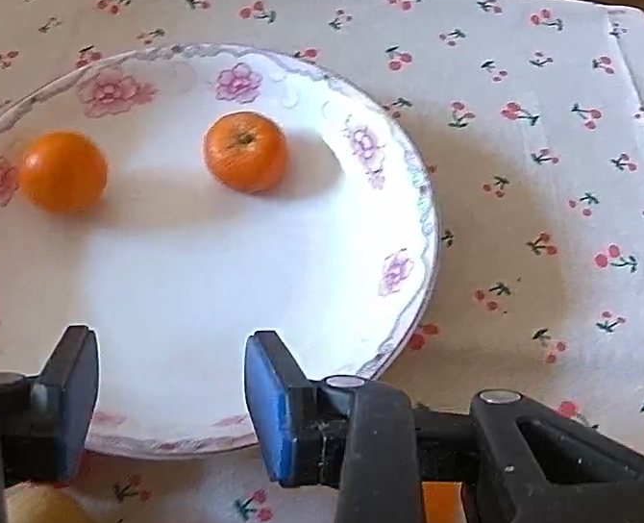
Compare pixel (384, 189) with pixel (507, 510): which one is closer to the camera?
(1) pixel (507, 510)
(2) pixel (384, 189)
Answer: (1) pixel (507, 510)
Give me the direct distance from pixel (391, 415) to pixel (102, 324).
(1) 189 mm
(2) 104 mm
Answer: (1) 189 mm
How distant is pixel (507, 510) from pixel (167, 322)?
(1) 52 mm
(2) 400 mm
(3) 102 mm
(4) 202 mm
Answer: (4) 202 mm
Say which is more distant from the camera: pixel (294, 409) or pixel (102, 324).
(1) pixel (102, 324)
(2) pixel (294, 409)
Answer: (1) pixel (102, 324)
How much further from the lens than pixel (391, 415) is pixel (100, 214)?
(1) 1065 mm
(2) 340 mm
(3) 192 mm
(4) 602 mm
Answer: (3) 192 mm
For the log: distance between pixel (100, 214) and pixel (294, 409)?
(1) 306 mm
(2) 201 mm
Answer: (2) 201 mm
